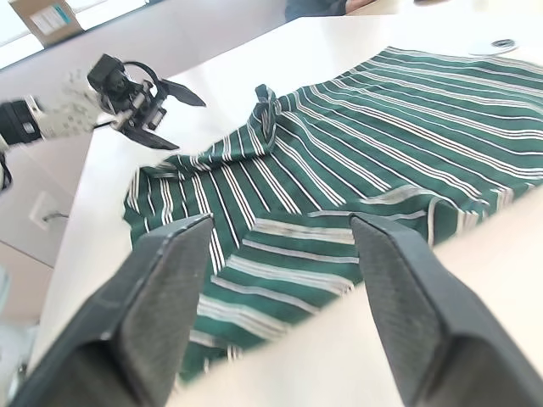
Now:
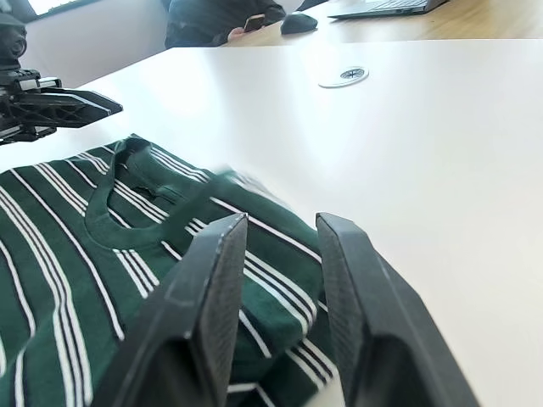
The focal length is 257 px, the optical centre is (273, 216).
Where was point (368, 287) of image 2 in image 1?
on the gripper
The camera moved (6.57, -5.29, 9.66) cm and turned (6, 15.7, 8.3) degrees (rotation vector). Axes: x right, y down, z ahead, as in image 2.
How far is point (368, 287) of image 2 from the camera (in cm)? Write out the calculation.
Same point in image 1: it moves with the camera, so can't triangulate
Depth ≈ 6.0 cm
